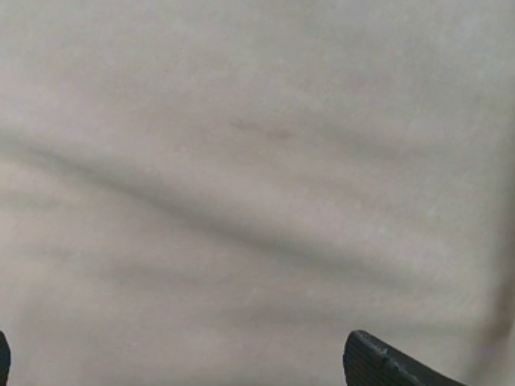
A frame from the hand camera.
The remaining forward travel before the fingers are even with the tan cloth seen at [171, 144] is 8.8 centimetres.
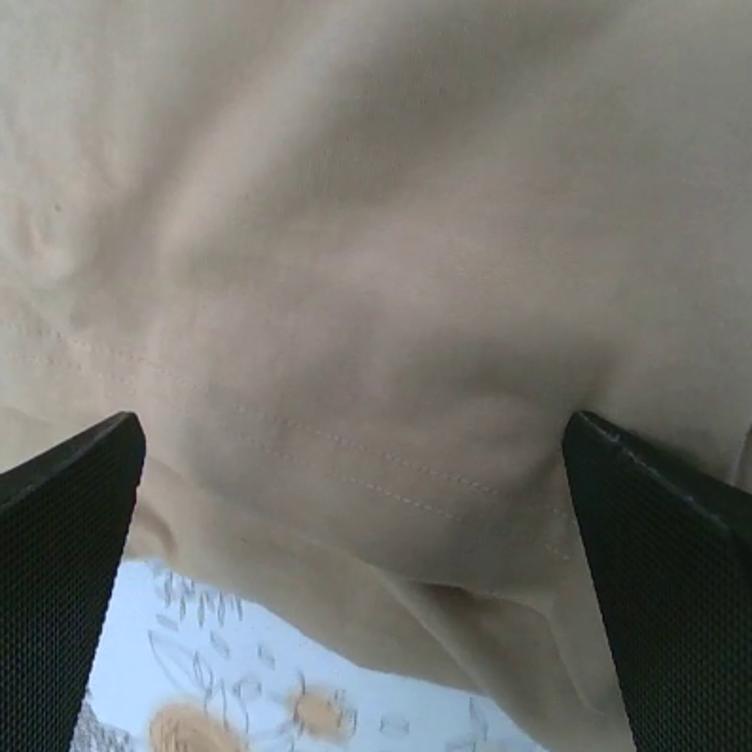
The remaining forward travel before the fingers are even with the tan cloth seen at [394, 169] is 4.0 centimetres.
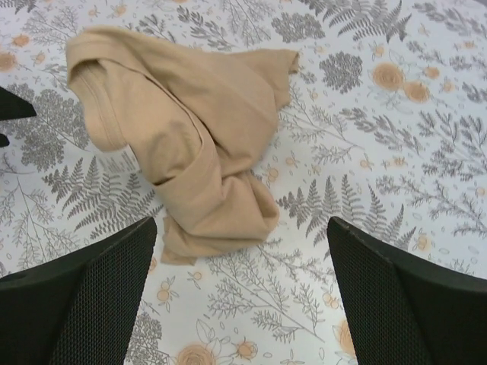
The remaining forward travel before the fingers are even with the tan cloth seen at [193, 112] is 16.1 centimetres.
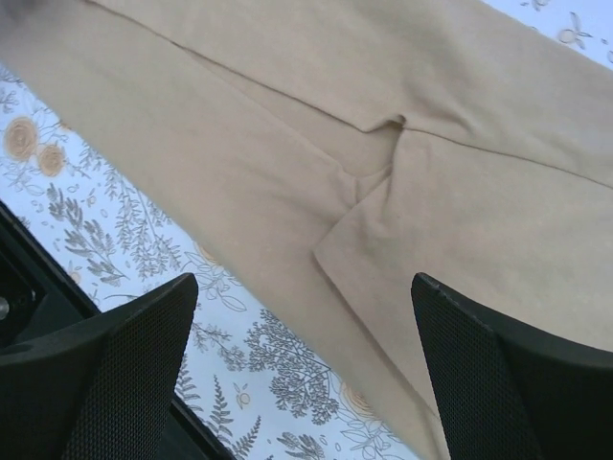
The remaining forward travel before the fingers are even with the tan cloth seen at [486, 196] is 8.3 centimetres.
